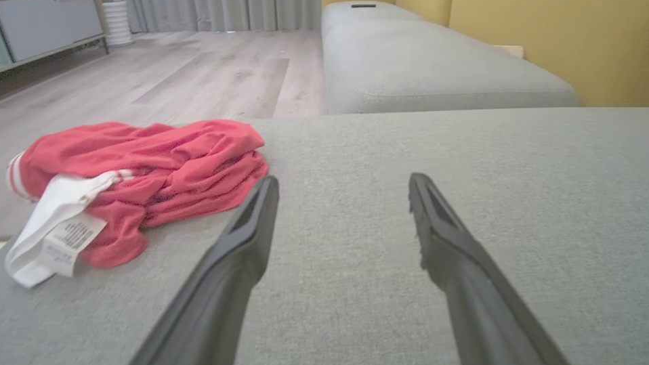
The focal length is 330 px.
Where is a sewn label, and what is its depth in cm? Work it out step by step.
Position in the image: (75, 231)
Opposite edges: (50, 269), (86, 214)
Size in pixels = sqrt((86 - 50)^2 + (269 - 214)^2) = 66 px
Real size ≈ 4.5 cm
Distance = focal length * real size / size in pixels = 330 * 4.5 / 66 = 22.5 cm
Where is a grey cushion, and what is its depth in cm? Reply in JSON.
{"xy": [404, 66], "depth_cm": 81.6}
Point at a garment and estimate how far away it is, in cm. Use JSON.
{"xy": [196, 164], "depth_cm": 28.7}
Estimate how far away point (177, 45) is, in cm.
298.6
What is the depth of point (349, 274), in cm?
24.0
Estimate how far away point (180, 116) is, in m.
1.48
